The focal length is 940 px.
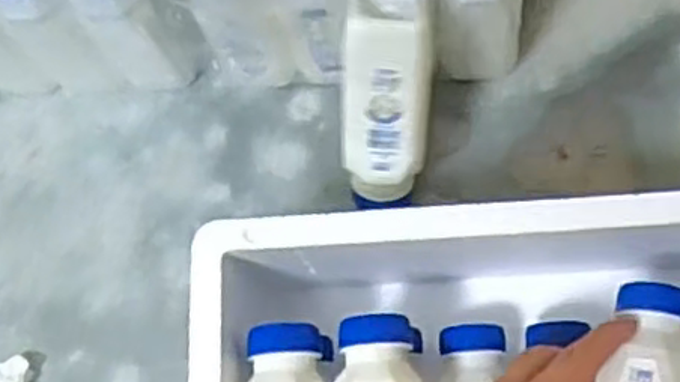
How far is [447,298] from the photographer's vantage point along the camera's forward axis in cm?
59.3

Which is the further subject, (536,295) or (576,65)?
(576,65)

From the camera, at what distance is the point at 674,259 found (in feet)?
1.775

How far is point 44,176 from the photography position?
2.193ft

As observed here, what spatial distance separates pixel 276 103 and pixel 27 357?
23.6 centimetres

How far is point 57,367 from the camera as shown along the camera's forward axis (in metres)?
0.627

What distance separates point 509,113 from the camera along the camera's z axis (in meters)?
0.643

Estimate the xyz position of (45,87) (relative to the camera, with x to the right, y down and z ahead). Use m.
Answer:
(-0.204, -0.071, 0.673)

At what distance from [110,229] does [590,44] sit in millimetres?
355

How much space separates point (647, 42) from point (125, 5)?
1.144 ft

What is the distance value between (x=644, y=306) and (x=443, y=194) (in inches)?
6.73

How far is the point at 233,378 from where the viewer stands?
50.3cm

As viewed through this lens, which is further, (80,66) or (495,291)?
(80,66)

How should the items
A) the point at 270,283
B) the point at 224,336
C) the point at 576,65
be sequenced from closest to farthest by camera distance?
the point at 224,336 → the point at 270,283 → the point at 576,65

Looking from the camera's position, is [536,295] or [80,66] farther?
[80,66]

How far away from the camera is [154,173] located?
66.2cm

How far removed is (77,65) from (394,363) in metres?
0.307

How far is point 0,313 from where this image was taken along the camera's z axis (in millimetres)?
640

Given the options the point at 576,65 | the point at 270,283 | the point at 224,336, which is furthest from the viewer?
the point at 576,65

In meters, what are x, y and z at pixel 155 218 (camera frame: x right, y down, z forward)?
(-0.125, 0.019, 0.654)

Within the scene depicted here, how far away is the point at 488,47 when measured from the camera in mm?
582

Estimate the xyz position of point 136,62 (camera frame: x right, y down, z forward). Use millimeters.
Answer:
(-137, -86, 647)

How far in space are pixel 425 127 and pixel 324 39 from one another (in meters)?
0.085
